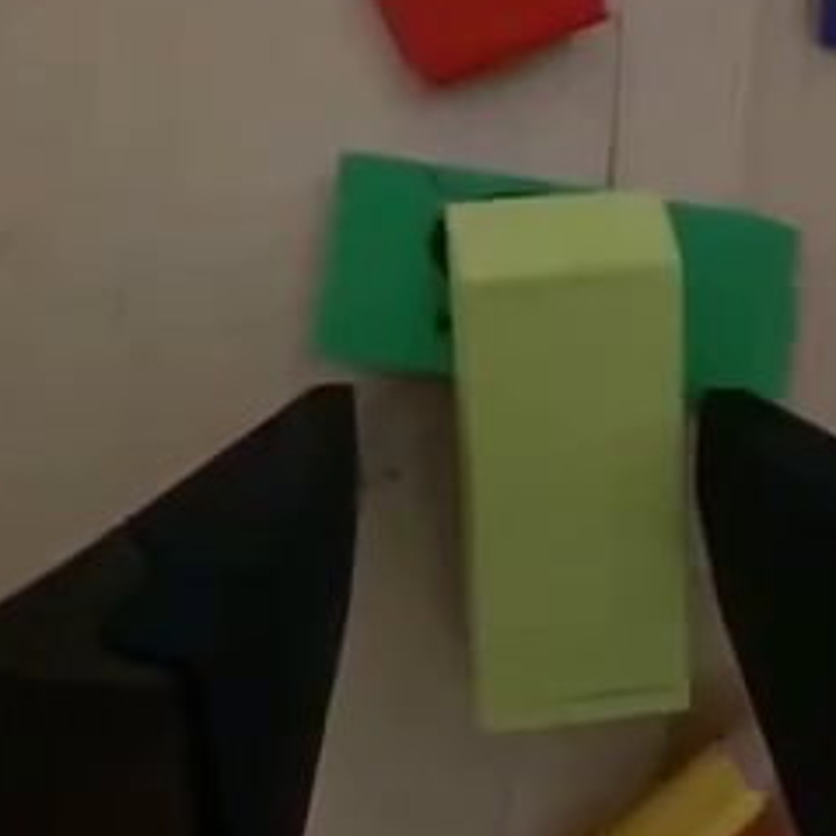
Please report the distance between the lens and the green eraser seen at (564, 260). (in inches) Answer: ~3.8 in
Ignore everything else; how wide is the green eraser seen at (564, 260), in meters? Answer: ~0.019 m
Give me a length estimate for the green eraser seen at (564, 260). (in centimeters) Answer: ~4.7 cm
